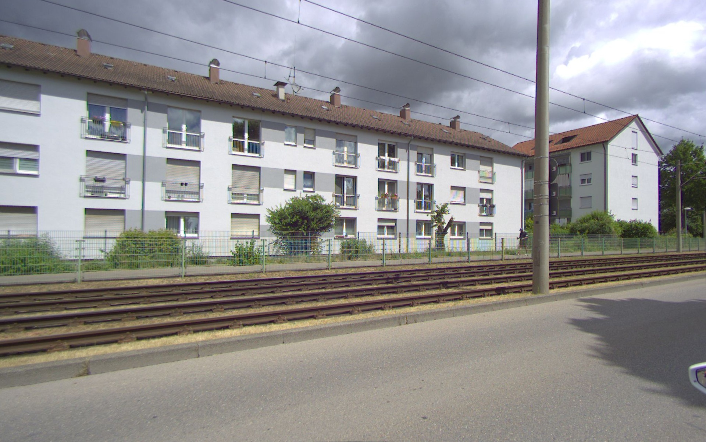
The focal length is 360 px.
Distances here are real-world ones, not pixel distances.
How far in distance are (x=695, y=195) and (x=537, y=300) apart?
63967 millimetres

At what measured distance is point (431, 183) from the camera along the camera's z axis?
93.8 feet

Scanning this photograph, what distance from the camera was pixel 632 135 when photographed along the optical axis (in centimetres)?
4649

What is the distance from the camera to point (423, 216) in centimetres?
2818

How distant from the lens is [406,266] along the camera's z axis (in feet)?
48.9

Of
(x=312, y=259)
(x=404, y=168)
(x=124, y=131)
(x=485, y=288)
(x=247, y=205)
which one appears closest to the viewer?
(x=485, y=288)

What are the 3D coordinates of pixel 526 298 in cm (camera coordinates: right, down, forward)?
(340, 142, 721)

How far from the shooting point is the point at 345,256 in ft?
55.2

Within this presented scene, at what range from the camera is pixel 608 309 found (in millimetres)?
6652

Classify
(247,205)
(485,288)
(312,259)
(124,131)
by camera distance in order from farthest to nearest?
(247,205) → (124,131) → (312,259) → (485,288)

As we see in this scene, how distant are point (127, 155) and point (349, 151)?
13153mm

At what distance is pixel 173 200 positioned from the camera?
19666 mm

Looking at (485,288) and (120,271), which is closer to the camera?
(485,288)

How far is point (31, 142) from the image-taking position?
16.9 metres

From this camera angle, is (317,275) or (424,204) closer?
(317,275)

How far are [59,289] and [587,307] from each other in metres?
11.4

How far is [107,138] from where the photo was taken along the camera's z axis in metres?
18.2

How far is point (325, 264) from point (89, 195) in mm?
12985

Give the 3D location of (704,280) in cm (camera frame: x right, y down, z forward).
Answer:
(1014, 158, 1053)

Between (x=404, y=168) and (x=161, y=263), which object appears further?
(x=404, y=168)

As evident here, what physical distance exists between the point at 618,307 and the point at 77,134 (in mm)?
22233

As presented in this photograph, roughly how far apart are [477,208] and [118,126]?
85.5 feet

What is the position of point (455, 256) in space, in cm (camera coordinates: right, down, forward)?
(487, 155, 1777)
